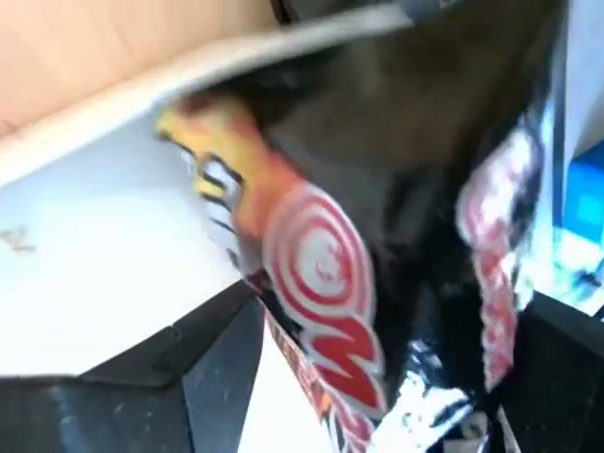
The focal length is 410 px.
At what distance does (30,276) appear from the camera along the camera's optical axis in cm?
13.6

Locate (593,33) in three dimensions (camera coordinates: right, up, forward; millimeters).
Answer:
(1084, 718, 1454)

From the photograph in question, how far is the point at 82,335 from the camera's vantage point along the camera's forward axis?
153 millimetres

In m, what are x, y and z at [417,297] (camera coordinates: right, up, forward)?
(0.017, -0.011, 0.061)

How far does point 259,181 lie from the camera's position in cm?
6.6

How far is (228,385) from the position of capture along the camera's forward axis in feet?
0.251

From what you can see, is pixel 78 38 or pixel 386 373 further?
pixel 78 38

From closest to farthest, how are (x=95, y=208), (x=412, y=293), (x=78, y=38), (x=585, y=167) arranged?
1. (x=412, y=293)
2. (x=78, y=38)
3. (x=95, y=208)
4. (x=585, y=167)

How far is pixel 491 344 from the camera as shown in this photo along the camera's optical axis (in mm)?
65

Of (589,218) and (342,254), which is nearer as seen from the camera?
(342,254)

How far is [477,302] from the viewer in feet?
0.203

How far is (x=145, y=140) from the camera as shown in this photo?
0.132m

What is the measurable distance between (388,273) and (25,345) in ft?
0.465

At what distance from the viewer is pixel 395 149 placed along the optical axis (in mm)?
59

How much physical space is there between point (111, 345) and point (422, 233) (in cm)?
14.3

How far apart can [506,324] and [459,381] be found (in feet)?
0.041

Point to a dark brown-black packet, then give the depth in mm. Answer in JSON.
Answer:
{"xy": [398, 239], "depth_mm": 59}

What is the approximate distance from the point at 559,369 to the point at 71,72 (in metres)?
0.137
